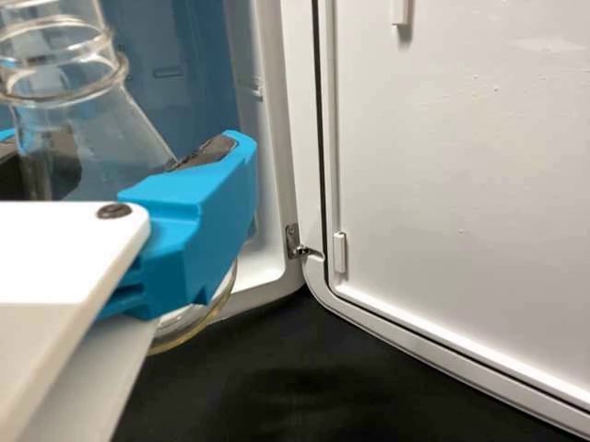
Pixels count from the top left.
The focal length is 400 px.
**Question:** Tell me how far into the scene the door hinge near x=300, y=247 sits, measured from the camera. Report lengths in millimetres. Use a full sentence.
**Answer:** In camera coordinates, the door hinge near x=300, y=247 has a depth of 337 mm.

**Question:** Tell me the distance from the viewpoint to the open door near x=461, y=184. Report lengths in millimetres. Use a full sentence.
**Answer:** The depth of the open door near x=461, y=184 is 230 mm.

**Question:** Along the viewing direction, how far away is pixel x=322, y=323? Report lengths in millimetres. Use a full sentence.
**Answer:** In this image, the depth of pixel x=322, y=323 is roughly 345 mm.

